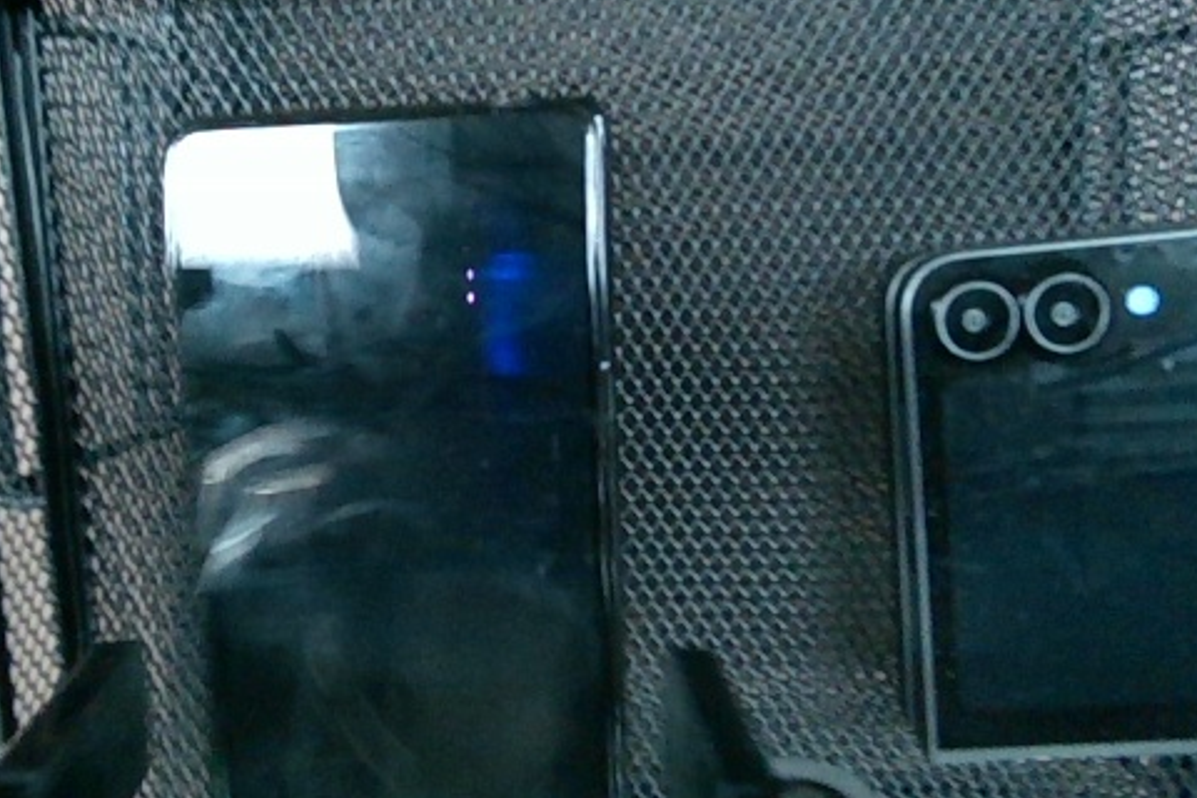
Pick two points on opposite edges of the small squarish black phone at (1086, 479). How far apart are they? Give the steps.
Actual span ≈ 8.1 cm
Endpoints: (1075, 241), (1099, 749)
Span in pixels = √((1099 − 1075)² + (749 − 241)²) = 509 px
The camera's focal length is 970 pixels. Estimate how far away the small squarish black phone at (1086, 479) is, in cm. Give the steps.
Distance from the camera = focal length × actual span / span in pixels = 970 × 8.1 / 509 = 15.4 cm
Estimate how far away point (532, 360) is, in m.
0.153
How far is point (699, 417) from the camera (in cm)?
29.0
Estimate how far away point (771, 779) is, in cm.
11.4
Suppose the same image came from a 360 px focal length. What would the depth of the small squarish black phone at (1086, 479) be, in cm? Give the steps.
Distance from the camera = focal length × actual span / span in pixels = 360 × 8.1 / 509 = 5.7 cm
